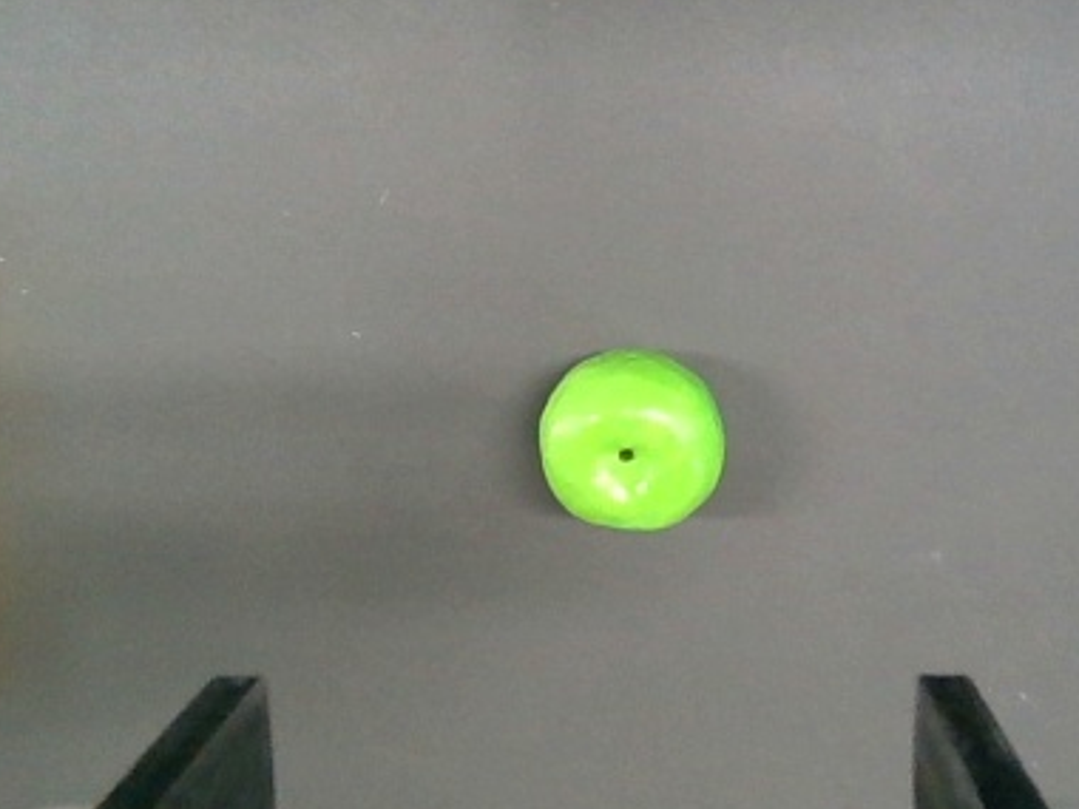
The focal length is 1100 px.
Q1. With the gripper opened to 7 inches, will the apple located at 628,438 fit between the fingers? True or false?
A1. true

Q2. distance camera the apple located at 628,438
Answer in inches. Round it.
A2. Close to 18 inches.

